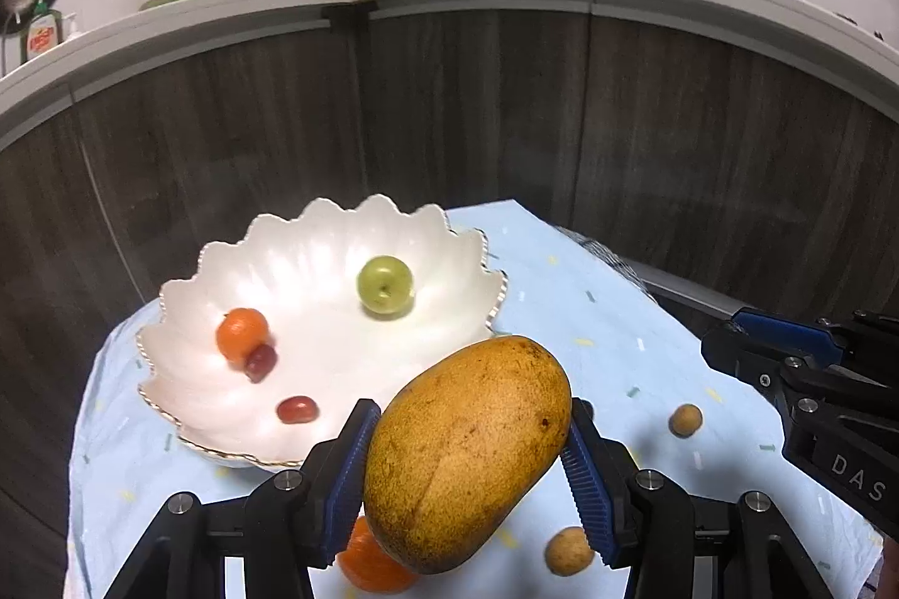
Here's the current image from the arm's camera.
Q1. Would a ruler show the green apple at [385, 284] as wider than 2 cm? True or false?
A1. true

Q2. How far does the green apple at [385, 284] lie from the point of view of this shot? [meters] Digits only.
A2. 0.302

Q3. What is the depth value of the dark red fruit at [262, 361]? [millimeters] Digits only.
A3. 266

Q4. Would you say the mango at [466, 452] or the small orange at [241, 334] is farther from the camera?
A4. small orange

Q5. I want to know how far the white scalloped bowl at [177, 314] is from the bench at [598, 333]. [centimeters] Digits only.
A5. 35.9

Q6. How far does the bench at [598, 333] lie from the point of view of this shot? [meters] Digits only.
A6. 0.313

